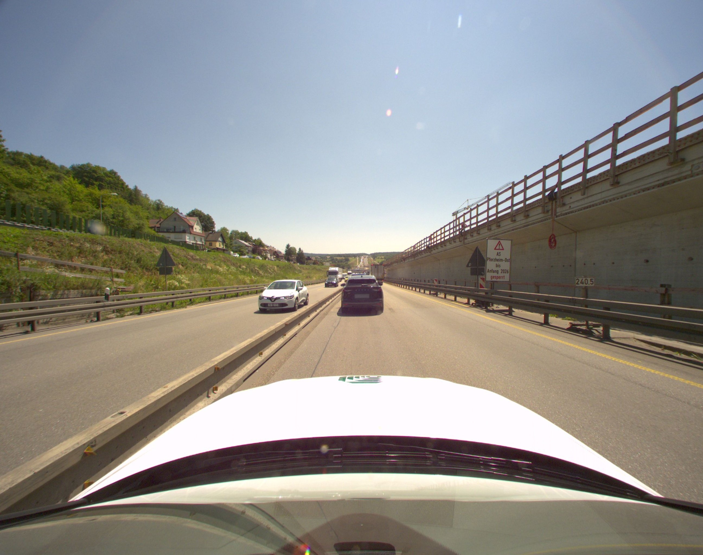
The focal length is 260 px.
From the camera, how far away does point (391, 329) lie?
7.54 m

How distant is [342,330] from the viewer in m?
7.57

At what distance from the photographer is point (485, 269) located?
12.2 meters

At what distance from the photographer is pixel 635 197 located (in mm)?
8082

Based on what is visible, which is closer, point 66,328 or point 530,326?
point 530,326

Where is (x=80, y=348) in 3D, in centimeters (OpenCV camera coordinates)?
(-626, 162, 597)

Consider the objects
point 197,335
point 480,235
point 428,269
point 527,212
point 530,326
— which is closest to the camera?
point 197,335

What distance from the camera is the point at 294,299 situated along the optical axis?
495 inches

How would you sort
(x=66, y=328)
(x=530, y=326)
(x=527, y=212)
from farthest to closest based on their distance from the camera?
(x=527, y=212) > (x=66, y=328) > (x=530, y=326)

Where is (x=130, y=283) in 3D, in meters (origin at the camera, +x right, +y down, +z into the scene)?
(-13.69, 0.42, 15.96)

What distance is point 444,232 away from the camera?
25.8m

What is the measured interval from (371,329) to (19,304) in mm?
10180

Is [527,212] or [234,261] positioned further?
[234,261]

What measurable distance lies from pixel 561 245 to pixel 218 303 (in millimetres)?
19005

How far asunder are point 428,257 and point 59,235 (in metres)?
32.7

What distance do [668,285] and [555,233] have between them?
6375 mm

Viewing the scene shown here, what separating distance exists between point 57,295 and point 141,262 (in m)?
12.6

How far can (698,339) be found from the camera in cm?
433

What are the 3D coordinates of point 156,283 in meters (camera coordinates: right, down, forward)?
(-12.86, 0.50, 16.90)

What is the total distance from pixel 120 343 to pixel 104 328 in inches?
130

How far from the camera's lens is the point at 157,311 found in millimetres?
12703

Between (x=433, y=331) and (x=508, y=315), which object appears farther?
(x=508, y=315)

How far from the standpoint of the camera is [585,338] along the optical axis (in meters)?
6.28
